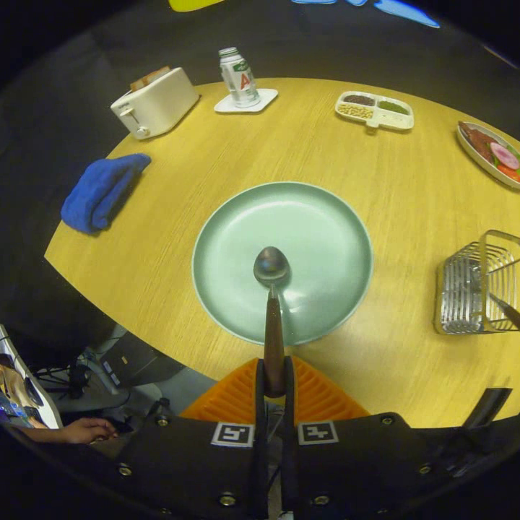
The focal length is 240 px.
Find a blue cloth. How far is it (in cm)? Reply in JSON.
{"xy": [108, 175], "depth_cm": 32.9}
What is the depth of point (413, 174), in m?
0.28
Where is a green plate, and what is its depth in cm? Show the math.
Location: (284, 215)
Endpoints: (192, 263), (372, 263)
Size in the image = 372 - 192 = 180 px
Actual size ≈ 20.9 cm
Depth = focal length · actual size / size in the image = 240 · 20.9 / 180 = 27.9 cm
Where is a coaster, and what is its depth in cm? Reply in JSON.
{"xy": [224, 107], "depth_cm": 42.4}
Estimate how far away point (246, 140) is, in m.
0.37
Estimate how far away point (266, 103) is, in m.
0.40
